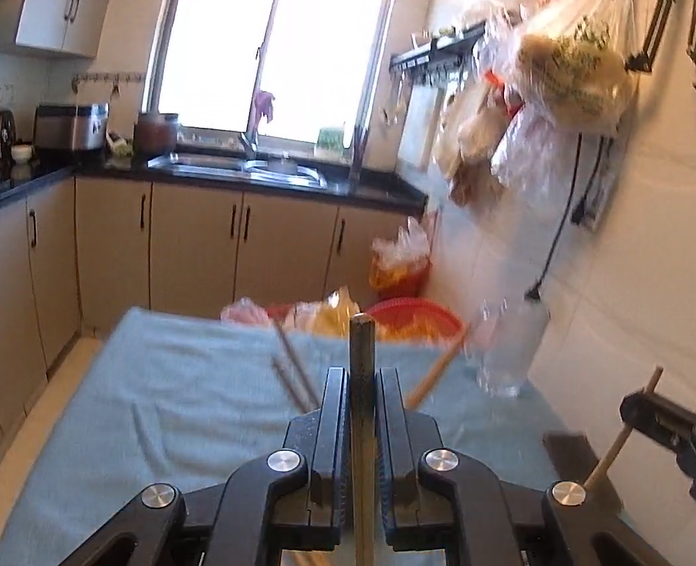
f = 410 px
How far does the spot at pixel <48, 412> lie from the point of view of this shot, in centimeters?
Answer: Looks like 113.5 cm.
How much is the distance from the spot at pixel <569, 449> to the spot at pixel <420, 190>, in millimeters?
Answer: About 1325 mm apart.
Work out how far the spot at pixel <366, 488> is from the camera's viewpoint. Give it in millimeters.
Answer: I'd estimate 114 mm.
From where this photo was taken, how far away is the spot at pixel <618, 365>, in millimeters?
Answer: The spot at pixel <618, 365> sits about 585 mm away.
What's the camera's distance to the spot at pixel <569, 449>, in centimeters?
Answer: About 49.5 cm.
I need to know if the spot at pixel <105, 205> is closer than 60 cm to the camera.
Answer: No
